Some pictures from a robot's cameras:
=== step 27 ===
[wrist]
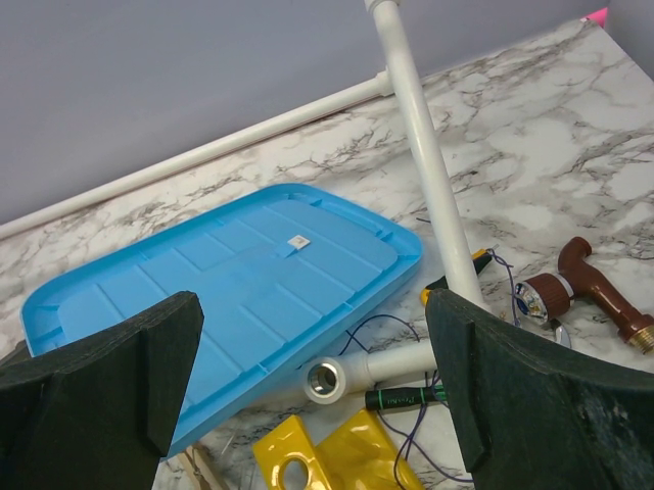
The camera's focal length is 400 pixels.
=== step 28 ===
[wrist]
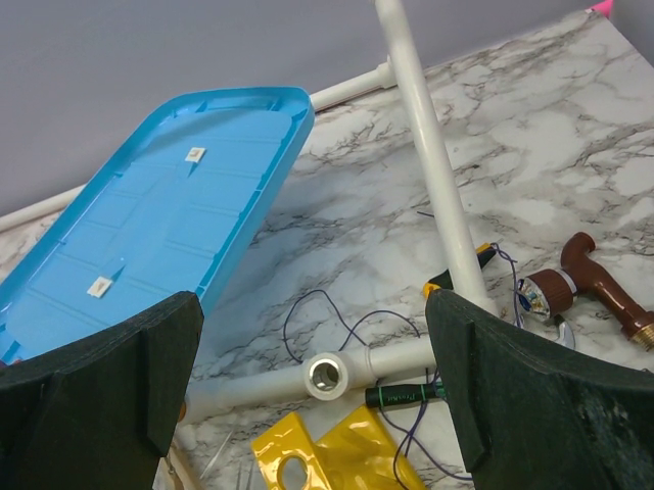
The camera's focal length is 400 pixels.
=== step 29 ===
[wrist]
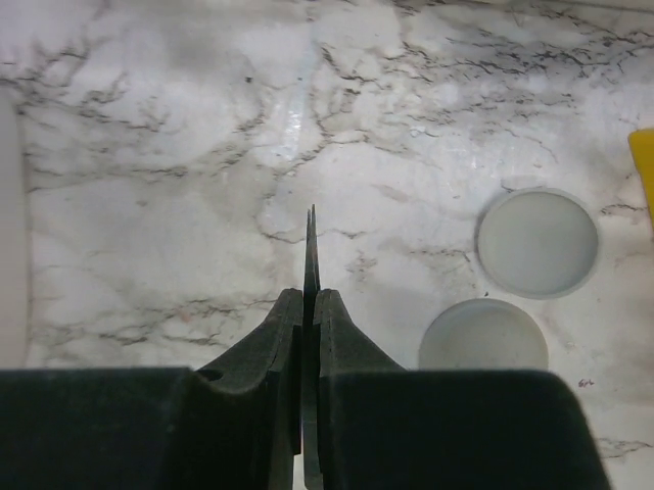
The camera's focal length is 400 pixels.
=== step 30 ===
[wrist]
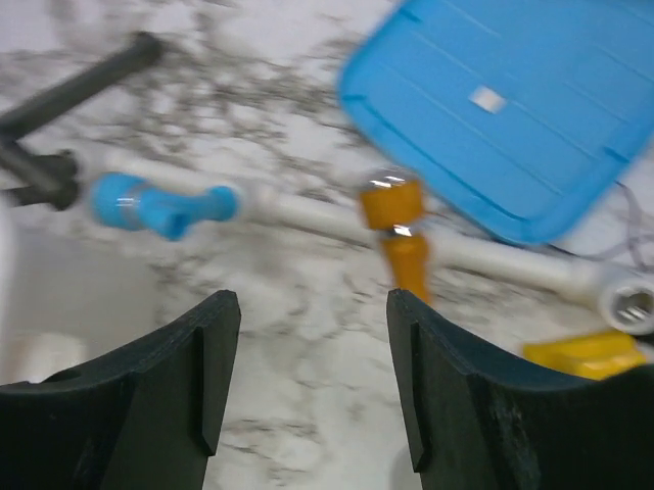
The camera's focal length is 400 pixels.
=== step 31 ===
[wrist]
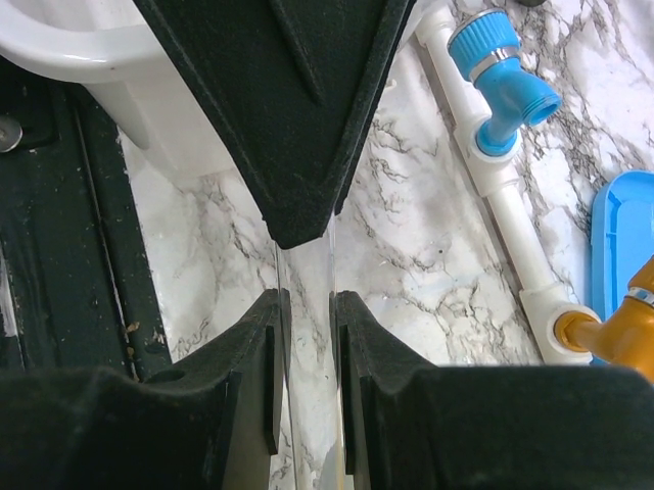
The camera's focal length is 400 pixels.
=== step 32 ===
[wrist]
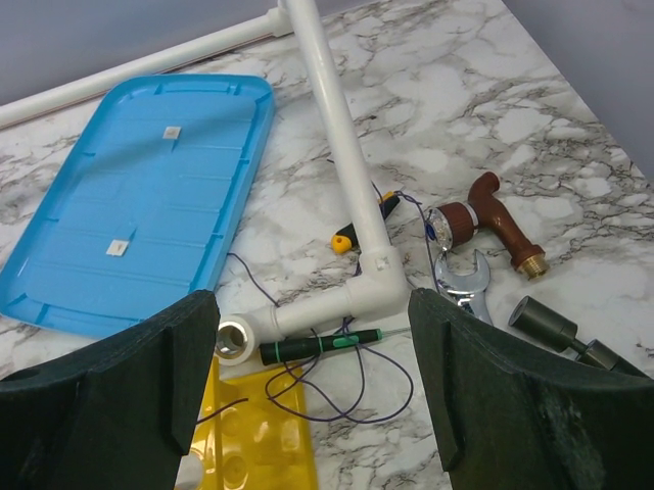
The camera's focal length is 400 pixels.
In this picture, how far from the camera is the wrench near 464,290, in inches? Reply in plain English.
13.2 inches or so.
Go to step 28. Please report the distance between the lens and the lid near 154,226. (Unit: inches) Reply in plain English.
14.3 inches from the camera.
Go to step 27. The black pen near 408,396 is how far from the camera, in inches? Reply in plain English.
13.2 inches, roughly.
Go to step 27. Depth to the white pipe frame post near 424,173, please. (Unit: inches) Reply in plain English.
The camera is 13.9 inches from the white pipe frame post near 424,173.
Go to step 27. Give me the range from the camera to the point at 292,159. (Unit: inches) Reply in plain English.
23.3 inches from the camera.
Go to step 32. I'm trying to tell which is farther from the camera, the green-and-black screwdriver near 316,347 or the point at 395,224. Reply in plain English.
The point at 395,224 is further.
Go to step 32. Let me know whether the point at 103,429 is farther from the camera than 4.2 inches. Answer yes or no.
no
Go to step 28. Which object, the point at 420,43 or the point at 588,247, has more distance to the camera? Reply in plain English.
That would be the point at 420,43.
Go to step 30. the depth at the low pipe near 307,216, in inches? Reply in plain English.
That's 13.2 inches.
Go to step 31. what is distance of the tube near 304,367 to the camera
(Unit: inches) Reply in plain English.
Around 4.8 inches.
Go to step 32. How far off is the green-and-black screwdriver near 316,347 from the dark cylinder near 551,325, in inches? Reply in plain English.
Best guess: 7.0 inches.
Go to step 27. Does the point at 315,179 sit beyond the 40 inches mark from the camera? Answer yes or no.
no
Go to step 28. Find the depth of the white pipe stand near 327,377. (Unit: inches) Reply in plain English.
Its depth is about 13.0 inches.
